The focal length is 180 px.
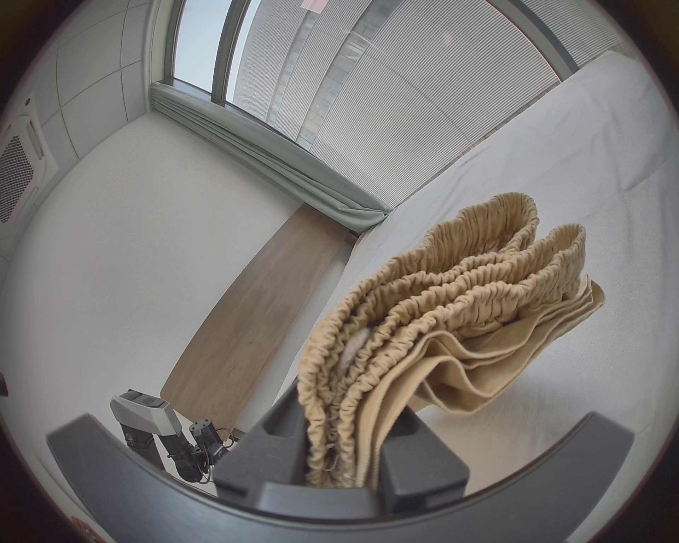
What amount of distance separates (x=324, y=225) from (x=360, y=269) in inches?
21.92

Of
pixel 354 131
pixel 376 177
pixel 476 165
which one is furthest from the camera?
pixel 376 177

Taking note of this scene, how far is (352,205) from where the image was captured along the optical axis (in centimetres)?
113.3

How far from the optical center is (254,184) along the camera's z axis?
1209mm

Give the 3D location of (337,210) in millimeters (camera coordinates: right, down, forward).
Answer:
(-11, -399, 1155)

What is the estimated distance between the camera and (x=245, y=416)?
69.9 centimetres

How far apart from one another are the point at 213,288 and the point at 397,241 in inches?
37.50

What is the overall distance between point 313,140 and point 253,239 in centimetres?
76.3

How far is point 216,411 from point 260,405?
222mm

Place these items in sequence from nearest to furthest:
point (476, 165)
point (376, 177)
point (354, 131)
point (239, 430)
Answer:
point (476, 165) → point (239, 430) → point (354, 131) → point (376, 177)

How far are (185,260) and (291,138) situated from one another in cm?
105.3

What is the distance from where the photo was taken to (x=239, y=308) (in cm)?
86.9

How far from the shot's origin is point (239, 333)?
32.35 inches

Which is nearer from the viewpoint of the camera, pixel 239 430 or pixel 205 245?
pixel 239 430

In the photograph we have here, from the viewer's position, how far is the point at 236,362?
0.762 meters

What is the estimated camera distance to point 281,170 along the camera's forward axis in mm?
1072

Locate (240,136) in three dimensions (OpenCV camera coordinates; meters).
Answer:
(-0.671, -0.921, 0.978)

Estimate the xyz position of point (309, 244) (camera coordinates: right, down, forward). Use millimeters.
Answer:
(-189, -180, 1180)

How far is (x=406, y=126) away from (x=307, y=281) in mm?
1034

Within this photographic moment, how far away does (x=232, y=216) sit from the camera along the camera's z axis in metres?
1.057

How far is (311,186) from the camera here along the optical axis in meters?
1.100

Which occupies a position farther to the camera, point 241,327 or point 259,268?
point 259,268

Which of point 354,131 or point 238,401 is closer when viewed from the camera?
point 238,401
